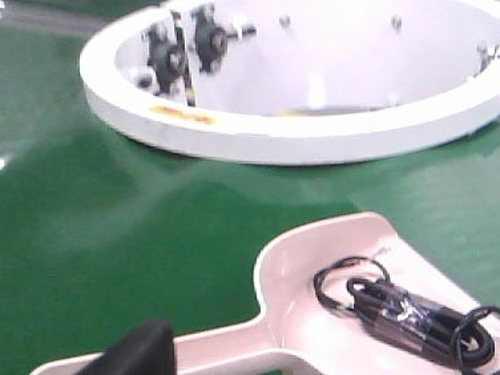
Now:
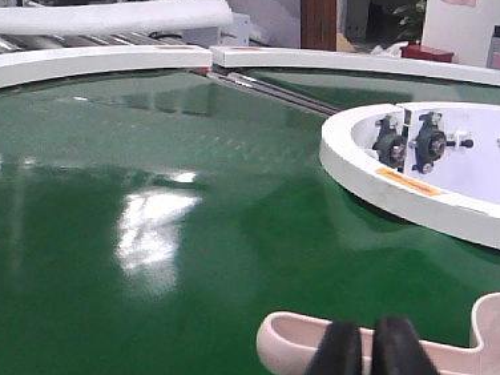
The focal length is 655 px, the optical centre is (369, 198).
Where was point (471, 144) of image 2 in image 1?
[254, 31]
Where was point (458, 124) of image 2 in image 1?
[234, 13]
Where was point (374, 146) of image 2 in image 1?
[149, 63]
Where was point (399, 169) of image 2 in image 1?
[185, 78]
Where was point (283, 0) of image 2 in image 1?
out of view
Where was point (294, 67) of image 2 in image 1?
out of view
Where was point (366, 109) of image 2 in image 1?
[128, 24]
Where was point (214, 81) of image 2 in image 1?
out of view
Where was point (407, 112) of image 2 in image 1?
[175, 15]
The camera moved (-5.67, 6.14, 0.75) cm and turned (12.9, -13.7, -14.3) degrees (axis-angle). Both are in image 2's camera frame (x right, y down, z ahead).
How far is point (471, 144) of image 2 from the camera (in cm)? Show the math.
Same point in image 1: (254, 31)
Lens distortion: small
Corrected for the turn = (254, 31) rotated by (-12.9, 13.7, 14.3) degrees = (437, 179)
Disparity in y = 179 − 144 = 35 px
Pixels from centre = 179 − 198 = -19 px
Depth = (focal length × move down − pixels from centre × move ahead) / disparity = (655 × 6.14 − (-19) × 0.75) / 35 = (4021.7 − (-14.25)) / 35 = 4035.95 / 35 = 115.3 cm
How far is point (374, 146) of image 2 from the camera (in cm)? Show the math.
Same point in image 1: (149, 63)
Lens distortion: small
Corrected for the turn = (149, 63) rotated by (-12.9, 13.7, 14.3) degrees = (335, 186)
Disparity in y = 186 − 146 = 40 px
Pixels from centre = 186 − 198 = -12 px
Depth = (focal length × move down − pixels from centre × move ahead) / disparity = (655 × 6.14 − (-12) × 0.75) / 40 = (4021.7 − (-9)) / 40 = 4030.7 / 40 = 100.8 cm
